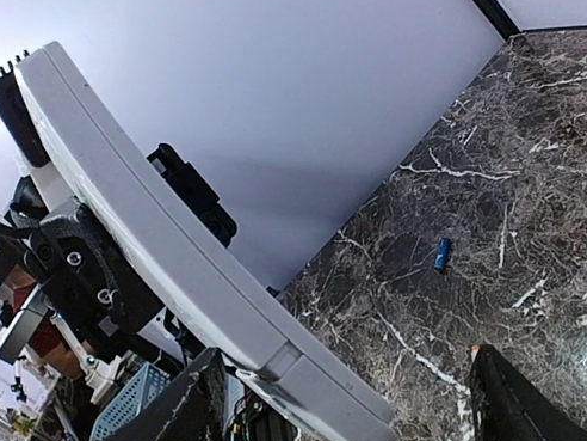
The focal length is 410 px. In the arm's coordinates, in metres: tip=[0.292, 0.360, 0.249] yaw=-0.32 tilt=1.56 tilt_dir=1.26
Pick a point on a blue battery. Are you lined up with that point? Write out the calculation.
Blue battery: pixel (442, 261)
Where the gripper would land, going straight down: (348, 369)
Error right in the picture ≈ -0.069 m, after correcting for the viewing angle (in raw pixels, the point is right of the landing spot)
Error up in the picture ≈ 0.303 m
Picture right, in the arm's axes = (cos(yaw), sin(yaw)) = (cos(-0.32), sin(-0.32)) = (0.949, -0.315)
Picture up, in the arm's axes = (-sin(yaw), cos(yaw)) = (0.315, 0.949)
Move = error right × picture right + error up × picture up = -0.069 × (0.949, -0.315) + 0.303 × (0.315, 0.949) = (0.030, 0.309) m
Goal = tip + move = (0.292, 0.360) + (0.030, 0.309) = (0.322, 0.669) m
Distance to move = √(0.030² + 0.309²) = 0.310 m
Lined up (within 0.02 m)? 0.310 ≥ 0.02, so no
